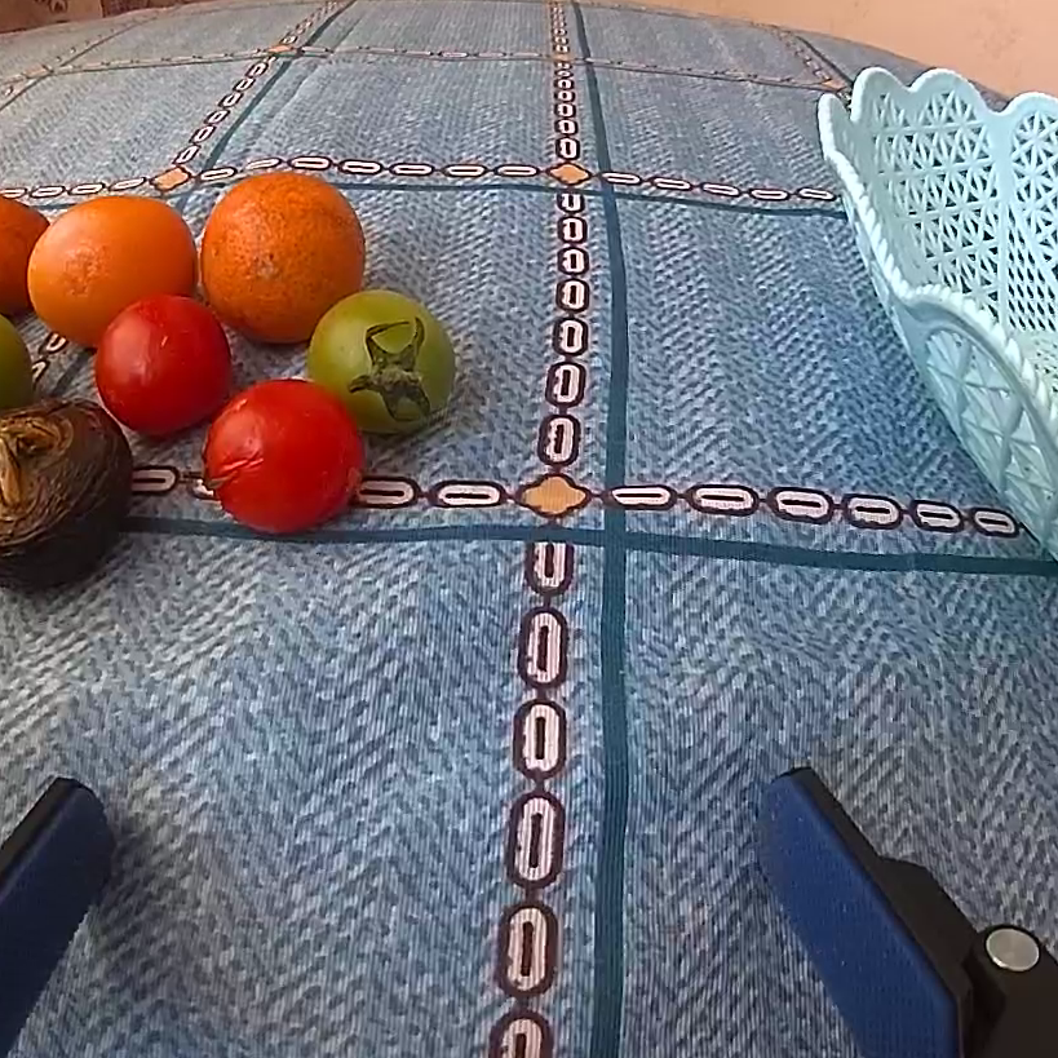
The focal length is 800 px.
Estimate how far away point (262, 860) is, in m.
0.109
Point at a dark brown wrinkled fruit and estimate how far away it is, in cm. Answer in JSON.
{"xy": [34, 495], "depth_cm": 12.8}
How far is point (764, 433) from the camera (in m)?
0.156
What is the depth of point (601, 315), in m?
0.182
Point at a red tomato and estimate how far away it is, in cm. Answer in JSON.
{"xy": [284, 443], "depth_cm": 13.2}
